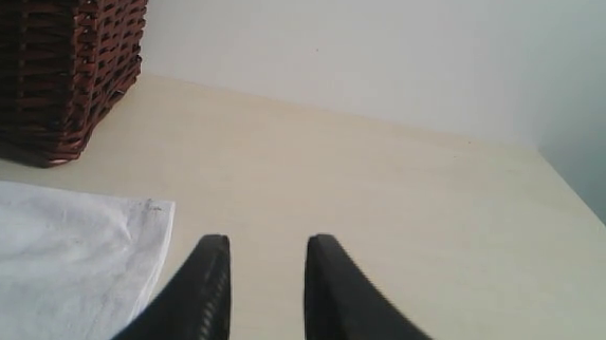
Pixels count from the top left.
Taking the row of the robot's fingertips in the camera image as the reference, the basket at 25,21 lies above it.
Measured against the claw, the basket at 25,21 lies left.
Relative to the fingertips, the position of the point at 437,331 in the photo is lower.
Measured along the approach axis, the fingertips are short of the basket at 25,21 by 30.4 cm.
